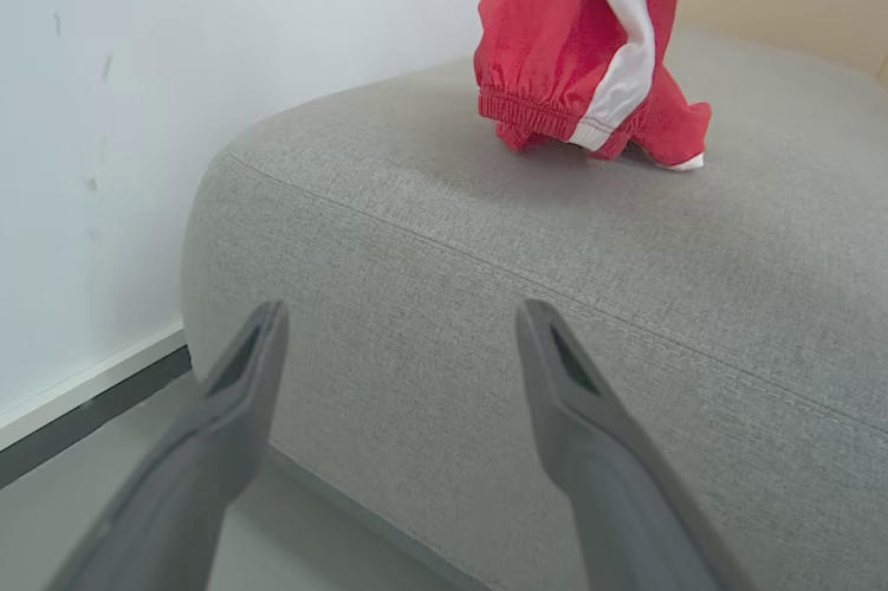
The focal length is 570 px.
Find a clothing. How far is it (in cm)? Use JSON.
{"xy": [578, 4], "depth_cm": 31.0}
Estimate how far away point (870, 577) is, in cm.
25.2
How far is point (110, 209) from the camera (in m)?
0.501
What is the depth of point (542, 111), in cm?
31.6
